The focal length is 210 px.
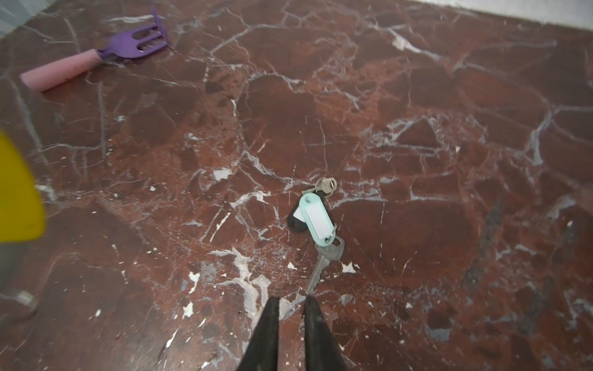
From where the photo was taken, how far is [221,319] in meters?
0.175

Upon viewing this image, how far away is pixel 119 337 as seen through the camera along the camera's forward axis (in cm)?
17.6

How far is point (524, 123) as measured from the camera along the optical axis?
22.5 cm

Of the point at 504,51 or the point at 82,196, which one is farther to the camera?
the point at 504,51

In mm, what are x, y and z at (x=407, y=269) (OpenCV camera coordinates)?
(102, 66, 179)

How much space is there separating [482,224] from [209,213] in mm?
259

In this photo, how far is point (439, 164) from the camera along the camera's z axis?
0.704 feet

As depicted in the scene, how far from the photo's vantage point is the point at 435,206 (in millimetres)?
198

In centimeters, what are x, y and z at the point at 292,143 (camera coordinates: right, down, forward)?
(0.4, -4.7, 24.0)

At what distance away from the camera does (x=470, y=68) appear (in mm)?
262

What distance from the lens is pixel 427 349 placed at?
156mm

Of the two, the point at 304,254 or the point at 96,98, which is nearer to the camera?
the point at 304,254

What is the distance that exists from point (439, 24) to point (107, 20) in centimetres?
56.3

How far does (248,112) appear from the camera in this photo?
265 millimetres

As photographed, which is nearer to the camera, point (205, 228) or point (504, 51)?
point (205, 228)

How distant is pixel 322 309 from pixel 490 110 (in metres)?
0.274

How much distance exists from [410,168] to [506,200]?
0.282ft
